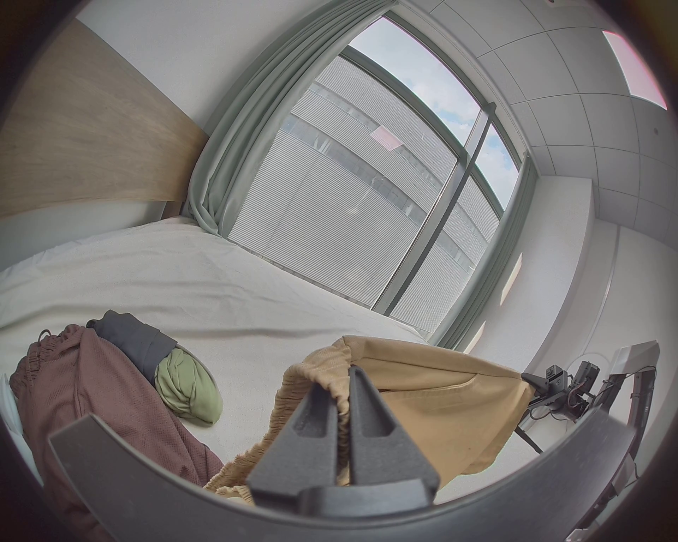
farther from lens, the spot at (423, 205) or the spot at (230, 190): the spot at (423, 205)
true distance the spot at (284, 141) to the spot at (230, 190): 18.9 in
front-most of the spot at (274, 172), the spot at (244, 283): the spot at (244, 283)
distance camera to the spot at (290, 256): 48.7 in
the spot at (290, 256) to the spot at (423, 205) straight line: 46.0 in
